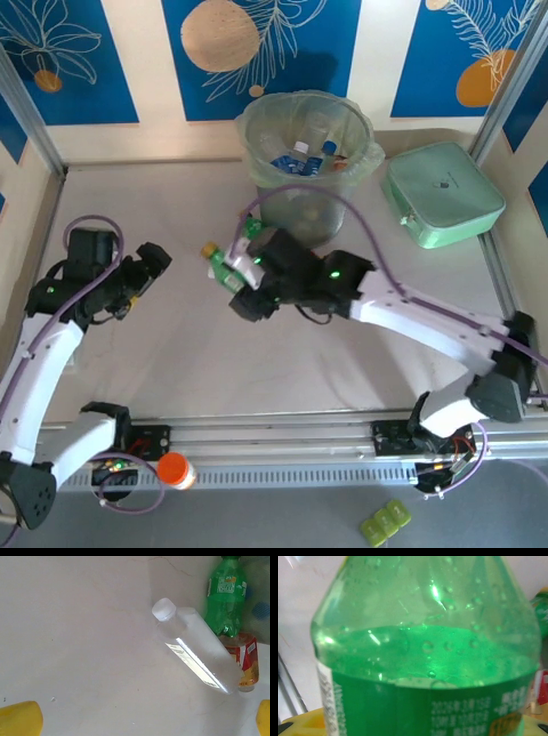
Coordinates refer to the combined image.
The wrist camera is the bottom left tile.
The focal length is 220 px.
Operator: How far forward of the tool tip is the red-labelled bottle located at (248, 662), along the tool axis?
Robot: Approximately 10.0 inches.
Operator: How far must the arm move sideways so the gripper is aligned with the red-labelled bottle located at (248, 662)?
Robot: 7.1 inches right or so.
